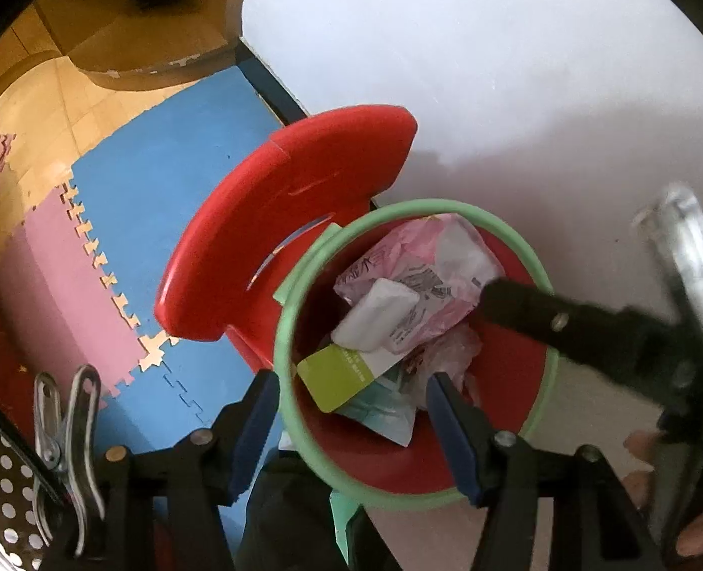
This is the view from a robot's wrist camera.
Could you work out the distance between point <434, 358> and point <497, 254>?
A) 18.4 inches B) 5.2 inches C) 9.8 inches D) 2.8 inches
B
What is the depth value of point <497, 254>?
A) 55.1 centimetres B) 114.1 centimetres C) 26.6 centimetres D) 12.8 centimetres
C
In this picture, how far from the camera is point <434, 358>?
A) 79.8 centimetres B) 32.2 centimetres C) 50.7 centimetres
B
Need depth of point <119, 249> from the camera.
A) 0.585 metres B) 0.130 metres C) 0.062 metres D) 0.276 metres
A
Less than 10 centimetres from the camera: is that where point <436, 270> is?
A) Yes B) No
B
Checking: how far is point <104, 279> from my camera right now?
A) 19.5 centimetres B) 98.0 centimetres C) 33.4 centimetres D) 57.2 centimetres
D
